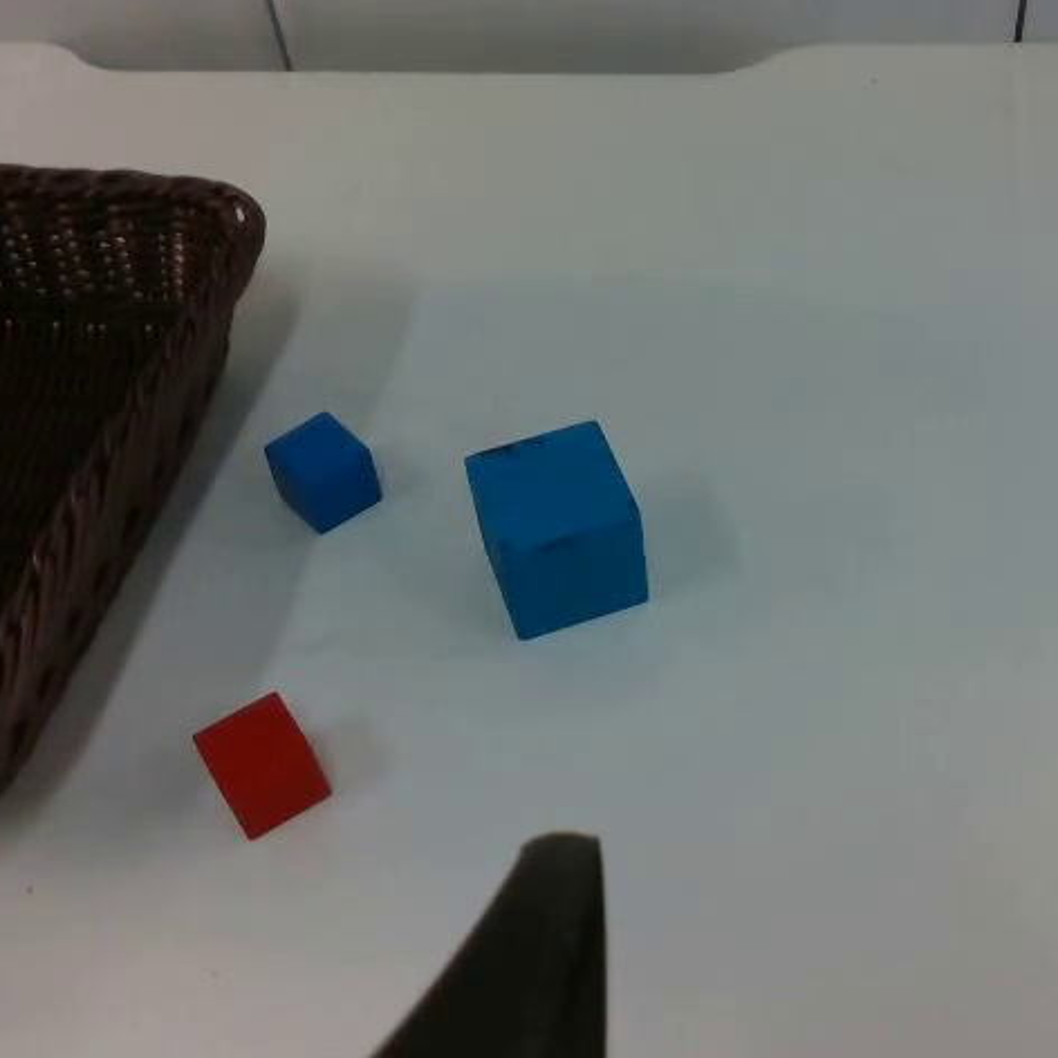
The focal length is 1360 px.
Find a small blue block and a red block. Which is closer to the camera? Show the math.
Small blue block: at (321, 474), depth ≈ 50.9 cm
Red block: at (263, 763), depth ≈ 43.1 cm
Depths: 43.1 < 50.9
Answer: red block
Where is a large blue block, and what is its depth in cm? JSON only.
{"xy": [557, 527], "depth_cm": 45.4}
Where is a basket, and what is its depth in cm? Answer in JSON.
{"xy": [81, 386], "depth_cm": 57.0}
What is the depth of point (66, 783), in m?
0.46
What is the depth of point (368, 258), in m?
0.64
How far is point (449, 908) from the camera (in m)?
0.42
